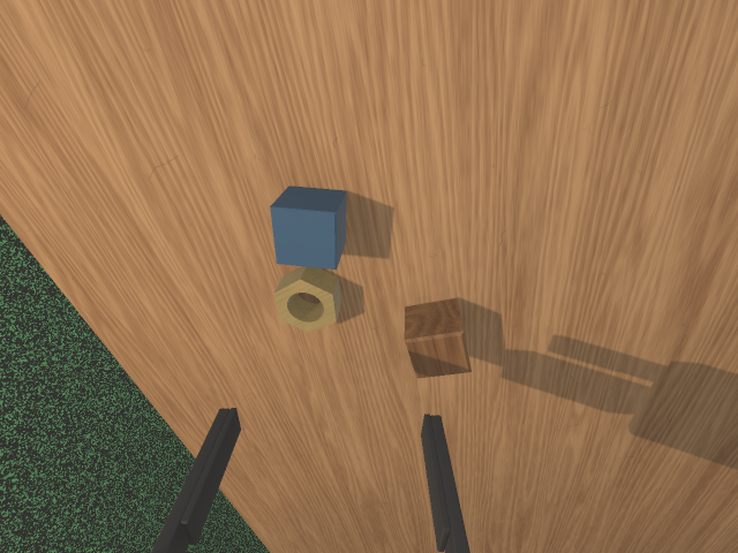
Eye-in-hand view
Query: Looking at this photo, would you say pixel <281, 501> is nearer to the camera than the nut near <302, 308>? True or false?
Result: false
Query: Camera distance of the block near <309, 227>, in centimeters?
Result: 15 centimeters from the camera.
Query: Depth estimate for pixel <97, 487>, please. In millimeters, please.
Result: Maybe 556 millimeters.
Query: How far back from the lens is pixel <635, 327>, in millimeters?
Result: Somewhere near 191 millimeters.
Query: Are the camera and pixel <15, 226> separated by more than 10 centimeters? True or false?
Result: true
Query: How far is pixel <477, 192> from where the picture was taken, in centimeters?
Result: Approximately 16 centimeters.
